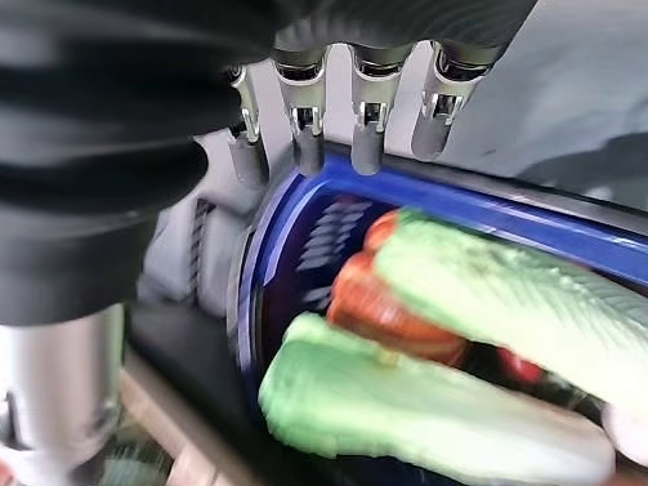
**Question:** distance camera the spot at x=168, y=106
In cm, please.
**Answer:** Somewhere near 6.0 cm.

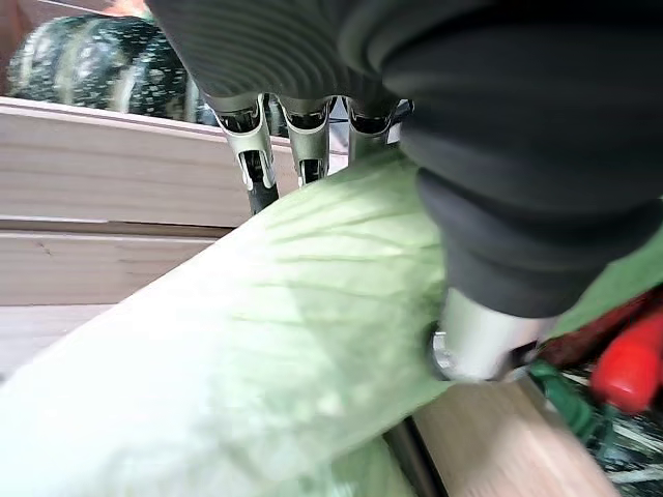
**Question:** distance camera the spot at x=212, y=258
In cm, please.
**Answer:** Somewhere near 10.3 cm.

